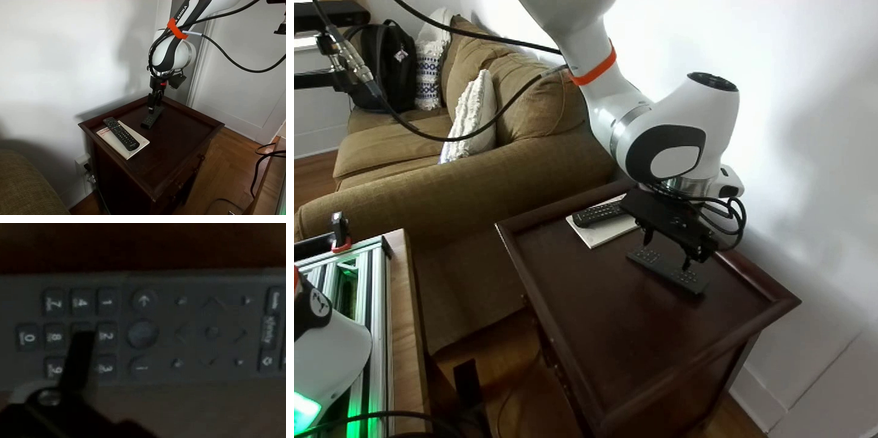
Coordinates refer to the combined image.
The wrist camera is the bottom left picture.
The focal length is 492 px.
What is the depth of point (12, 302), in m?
0.17
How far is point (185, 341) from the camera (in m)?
0.18
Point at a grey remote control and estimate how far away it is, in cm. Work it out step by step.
Position in the image: (184, 315)
Opposite edges: (183, 270), (186, 383)
Size in pixels = sqrt((186 - 183)^2 + (383 - 270)^2) = 113 px
Actual size ≈ 4.4 cm
Depth = focal length * actual size / size in pixels = 492 * 4.4 / 113 = 19.2 cm
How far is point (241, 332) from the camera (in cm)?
18.8
